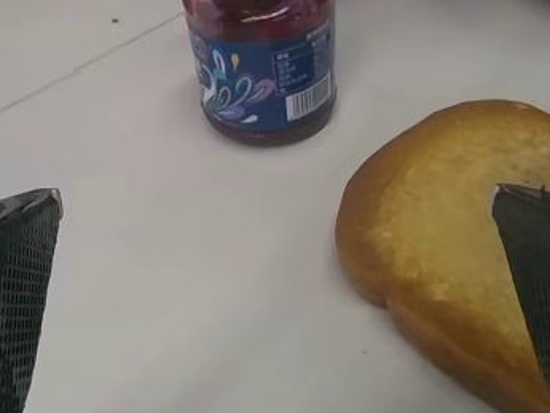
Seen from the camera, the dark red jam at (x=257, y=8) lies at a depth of 214 millimeters.
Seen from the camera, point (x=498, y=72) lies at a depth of 283 millimeters.
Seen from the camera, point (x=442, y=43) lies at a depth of 302 millimeters.
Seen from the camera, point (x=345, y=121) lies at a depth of 269 millimeters.
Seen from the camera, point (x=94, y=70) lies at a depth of 312 millimeters.
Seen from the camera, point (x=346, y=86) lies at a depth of 286 millimeters.
